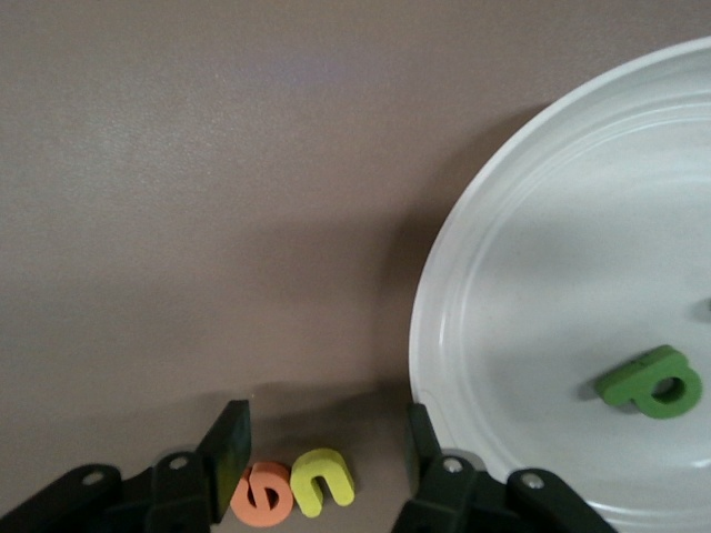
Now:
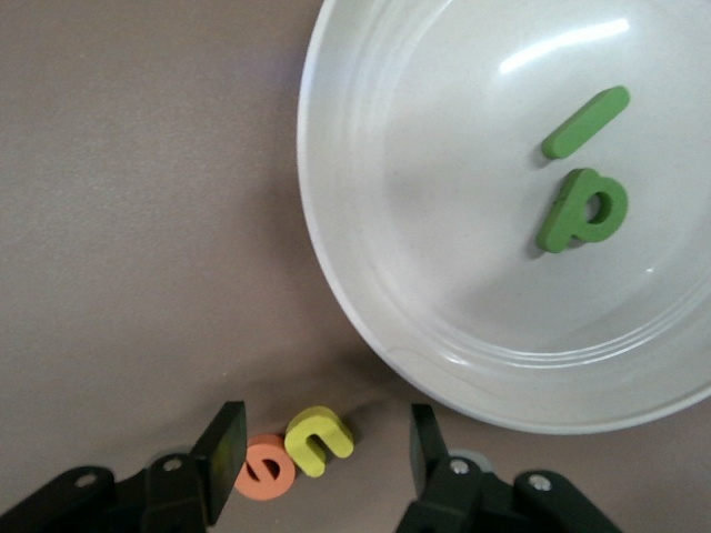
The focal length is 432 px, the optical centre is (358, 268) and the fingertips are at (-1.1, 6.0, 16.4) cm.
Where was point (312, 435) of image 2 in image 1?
[318, 476]
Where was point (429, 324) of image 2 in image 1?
[460, 389]
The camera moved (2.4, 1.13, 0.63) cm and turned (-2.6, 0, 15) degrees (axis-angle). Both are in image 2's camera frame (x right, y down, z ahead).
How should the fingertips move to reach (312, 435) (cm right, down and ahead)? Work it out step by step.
Same point in image 1: (318, 476)
Lens distortion: small
With the camera's turn undone = (318, 476) rotated by (2.6, 0, -15) degrees = (370, 456)
Disparity in x = 370 - 312 = 58 px
Pixels from centre = 370 - 358 = 12 px
Depth = (focal length · move right - pixels from centre · move ahead) / disparity = (432 · 2.4 - 12 · 0.63) / 58 = (1036.8 - 7.56) / 58 = 1029.24 / 58 = 17.7 cm
Right of the camera = (x - centre x) · depth / focal length = (312 - 358) · 17.7 / 432 = -1.9 cm
Down from the camera = (y - centre y) · depth / focal length = (435 - 268) · 17.7 / 432 = 6.8 cm
Offset = (right, down, depth) - fingertips = (-1.9, 6.8, 17.7) - (-1.1, 6.0, 16.4) = (-0.8, 0.8, 1.3) cm
Between the fingers? maybe
